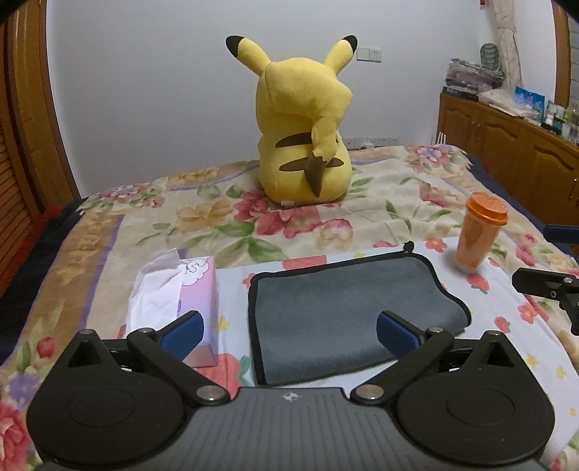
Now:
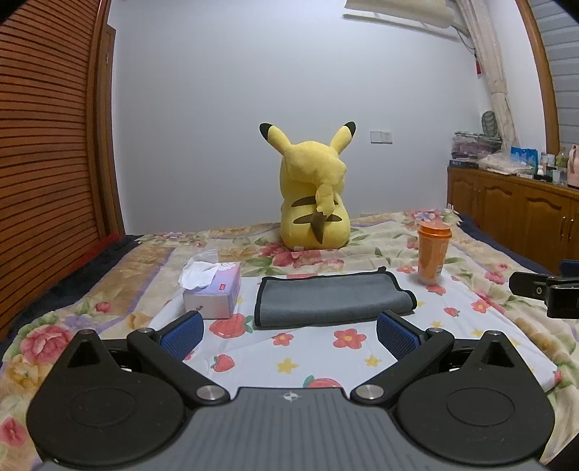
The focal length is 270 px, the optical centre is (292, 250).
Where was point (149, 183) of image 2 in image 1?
[96, 123]
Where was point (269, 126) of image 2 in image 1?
[239, 39]
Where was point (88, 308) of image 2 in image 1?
[29, 352]
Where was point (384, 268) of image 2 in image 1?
[411, 245]
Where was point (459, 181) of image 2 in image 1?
[453, 110]
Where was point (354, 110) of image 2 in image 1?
[338, 23]
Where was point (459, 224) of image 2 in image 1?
[469, 167]
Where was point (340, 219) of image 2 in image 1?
[342, 163]
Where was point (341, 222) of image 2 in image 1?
[343, 166]
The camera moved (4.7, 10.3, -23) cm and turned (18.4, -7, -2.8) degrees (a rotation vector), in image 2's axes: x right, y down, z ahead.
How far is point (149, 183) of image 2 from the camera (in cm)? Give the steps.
Same point in image 1: (96, 123)
Lens distortion: too large to triangulate
Estimated depth ~ 171.5 cm
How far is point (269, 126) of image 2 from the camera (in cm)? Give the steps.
Same point in image 1: (239, 39)
Lens distortion: too large to triangulate
Estimated depth ~ 92.7 cm
